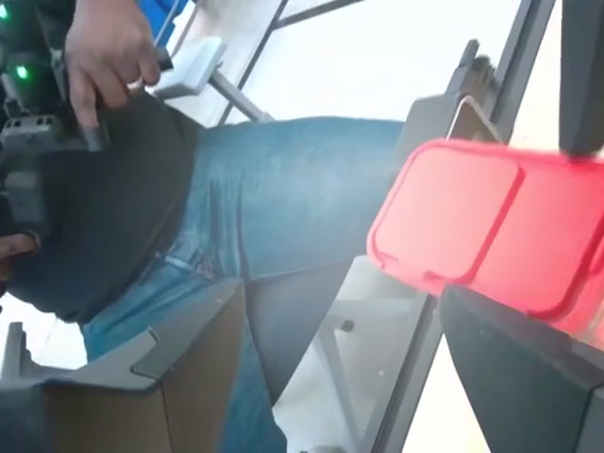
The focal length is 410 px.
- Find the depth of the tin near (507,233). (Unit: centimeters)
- Maybe 10.3 centimetres.
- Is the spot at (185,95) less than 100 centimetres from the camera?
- yes
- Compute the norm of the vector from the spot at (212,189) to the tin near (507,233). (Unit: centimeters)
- Around 52.7 centimetres, point to point.
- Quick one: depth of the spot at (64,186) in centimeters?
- The camera is 52.3 centimetres from the spot at (64,186).
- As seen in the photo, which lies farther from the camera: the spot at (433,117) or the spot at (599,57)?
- That's the spot at (433,117).
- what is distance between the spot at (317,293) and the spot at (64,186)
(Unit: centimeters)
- About 37.3 centimetres apart.
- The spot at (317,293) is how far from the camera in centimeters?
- 61.9 centimetres or so.
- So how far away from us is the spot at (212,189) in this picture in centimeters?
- Looks like 59.4 centimetres.
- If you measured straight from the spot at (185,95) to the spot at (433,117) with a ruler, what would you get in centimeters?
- That's roughly 55.2 centimetres.
